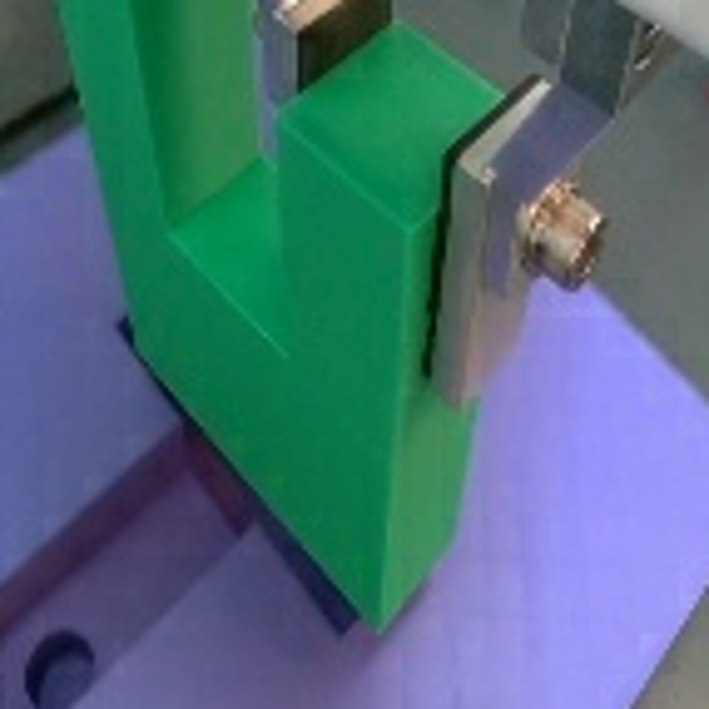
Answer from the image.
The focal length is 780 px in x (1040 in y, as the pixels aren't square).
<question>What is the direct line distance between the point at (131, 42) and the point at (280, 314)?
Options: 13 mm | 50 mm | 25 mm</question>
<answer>50 mm</answer>
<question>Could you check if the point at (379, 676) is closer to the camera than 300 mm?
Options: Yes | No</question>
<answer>Yes</answer>
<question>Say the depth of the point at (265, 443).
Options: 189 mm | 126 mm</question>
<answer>189 mm</answer>
